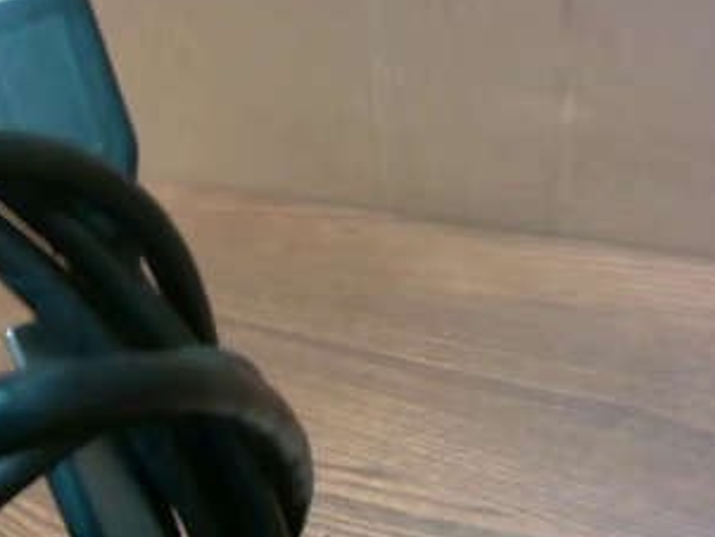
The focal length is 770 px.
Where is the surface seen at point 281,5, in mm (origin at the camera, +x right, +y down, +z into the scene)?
(-63, -211, 627)

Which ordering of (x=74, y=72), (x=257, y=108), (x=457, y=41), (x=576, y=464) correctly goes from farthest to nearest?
(x=257, y=108) → (x=457, y=41) → (x=576, y=464) → (x=74, y=72)

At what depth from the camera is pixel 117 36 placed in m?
0.72

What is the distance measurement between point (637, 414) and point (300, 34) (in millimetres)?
377

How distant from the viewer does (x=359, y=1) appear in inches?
23.62

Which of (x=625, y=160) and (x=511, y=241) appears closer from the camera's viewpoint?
(x=625, y=160)

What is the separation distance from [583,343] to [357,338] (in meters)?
0.15

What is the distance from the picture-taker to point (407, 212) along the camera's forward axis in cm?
70.4

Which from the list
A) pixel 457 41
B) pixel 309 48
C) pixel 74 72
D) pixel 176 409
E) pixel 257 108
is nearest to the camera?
pixel 176 409

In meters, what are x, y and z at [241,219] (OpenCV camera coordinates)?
(-0.113, -0.047, 0.737)

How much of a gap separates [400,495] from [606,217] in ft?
0.91

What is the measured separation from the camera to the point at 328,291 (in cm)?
63.8

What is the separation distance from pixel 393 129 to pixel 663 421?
0.986 feet

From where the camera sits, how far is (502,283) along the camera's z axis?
2.029 feet

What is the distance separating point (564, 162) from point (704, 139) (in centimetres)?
9.1

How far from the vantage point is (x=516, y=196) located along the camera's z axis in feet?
2.12

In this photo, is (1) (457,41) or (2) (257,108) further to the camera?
(2) (257,108)

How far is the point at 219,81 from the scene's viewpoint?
703mm

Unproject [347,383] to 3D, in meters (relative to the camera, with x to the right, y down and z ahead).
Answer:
(-0.009, 0.082, 0.556)

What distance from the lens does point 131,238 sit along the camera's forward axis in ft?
0.26

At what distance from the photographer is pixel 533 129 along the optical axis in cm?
60.6

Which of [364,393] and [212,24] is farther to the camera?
[212,24]

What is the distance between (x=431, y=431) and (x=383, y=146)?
26.0 cm
